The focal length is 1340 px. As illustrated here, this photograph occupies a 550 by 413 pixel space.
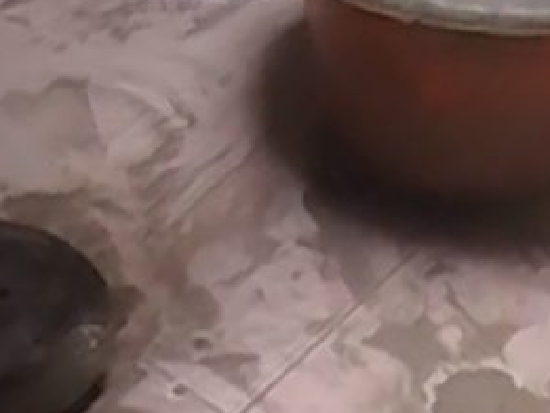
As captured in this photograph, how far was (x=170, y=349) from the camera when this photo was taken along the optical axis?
623 mm

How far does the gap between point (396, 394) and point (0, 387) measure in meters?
0.17

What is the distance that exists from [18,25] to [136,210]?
0.537ft

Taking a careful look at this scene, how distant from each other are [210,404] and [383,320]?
92mm

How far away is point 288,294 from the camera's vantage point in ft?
2.14

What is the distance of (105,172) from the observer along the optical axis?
70.0 centimetres

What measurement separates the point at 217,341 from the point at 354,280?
0.07m

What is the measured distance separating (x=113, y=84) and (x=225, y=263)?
15.1 centimetres

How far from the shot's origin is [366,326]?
628 mm

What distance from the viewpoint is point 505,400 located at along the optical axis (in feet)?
1.98

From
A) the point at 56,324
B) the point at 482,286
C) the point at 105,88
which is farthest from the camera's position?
the point at 105,88

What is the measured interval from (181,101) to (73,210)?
10.0 centimetres

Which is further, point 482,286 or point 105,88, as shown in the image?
point 105,88

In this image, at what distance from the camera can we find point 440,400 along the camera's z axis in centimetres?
60.5

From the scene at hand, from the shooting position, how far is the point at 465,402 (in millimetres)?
603

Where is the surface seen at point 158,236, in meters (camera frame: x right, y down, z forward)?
(-0.057, 0.015, 0.674)

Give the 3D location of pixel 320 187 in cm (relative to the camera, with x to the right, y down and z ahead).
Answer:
(2.5, -1.0, 73.9)

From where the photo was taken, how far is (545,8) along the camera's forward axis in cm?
54.5

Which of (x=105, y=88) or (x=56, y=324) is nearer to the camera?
(x=56, y=324)

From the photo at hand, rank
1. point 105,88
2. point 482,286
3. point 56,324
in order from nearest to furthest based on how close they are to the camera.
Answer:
point 56,324, point 482,286, point 105,88

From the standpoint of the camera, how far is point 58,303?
1.866 ft

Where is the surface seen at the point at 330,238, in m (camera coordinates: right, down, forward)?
(0.028, 0.016, 0.674)
